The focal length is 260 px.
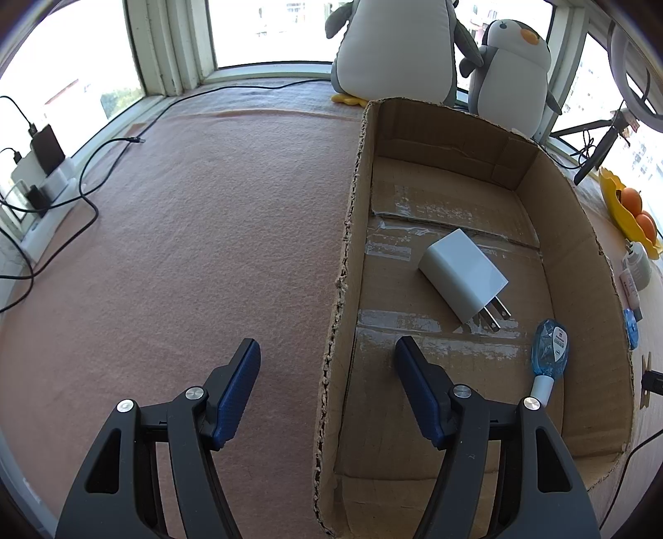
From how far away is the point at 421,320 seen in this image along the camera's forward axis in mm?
134

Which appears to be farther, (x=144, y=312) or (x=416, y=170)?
(x=416, y=170)

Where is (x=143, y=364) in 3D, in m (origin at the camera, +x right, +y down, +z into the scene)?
(-0.112, 0.054, 0.119)

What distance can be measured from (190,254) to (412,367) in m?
0.154

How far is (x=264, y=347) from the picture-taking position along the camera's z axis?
0.130m

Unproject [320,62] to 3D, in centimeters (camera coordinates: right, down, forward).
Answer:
(-1.1, -39.7, 35.3)

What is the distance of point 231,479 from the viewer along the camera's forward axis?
9.2 centimetres

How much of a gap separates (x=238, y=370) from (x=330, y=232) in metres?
0.109

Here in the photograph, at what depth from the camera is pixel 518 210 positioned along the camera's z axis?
18.5 cm

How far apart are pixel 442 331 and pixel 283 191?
0.151m

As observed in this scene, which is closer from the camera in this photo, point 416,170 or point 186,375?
point 186,375

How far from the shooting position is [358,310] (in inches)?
5.39

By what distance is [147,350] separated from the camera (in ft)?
0.407

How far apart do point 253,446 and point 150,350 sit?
0.277ft

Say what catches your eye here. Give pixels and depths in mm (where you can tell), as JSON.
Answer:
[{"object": "cardboard box", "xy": [456, 137], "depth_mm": 180}, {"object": "blue bottle", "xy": [549, 350]}, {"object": "white charger", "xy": [459, 273], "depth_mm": 124}, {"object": "power strip", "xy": [41, 178]}]

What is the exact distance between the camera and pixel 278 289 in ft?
0.483

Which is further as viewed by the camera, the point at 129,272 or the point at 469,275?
the point at 129,272

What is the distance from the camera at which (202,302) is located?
0.142 meters
